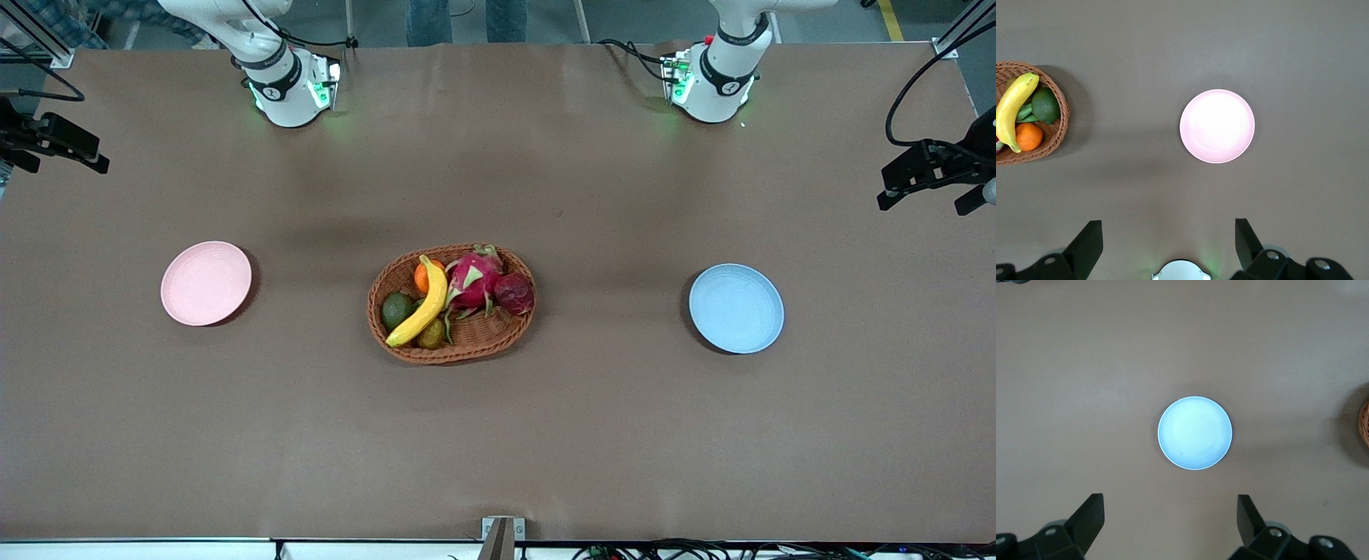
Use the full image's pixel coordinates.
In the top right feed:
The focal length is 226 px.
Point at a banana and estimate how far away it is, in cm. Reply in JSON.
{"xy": [1011, 107], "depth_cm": 52.5}
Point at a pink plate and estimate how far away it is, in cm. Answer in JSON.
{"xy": [1217, 126], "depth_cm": 61.5}
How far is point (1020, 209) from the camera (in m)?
0.683
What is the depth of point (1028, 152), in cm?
58.4
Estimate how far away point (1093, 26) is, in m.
0.567
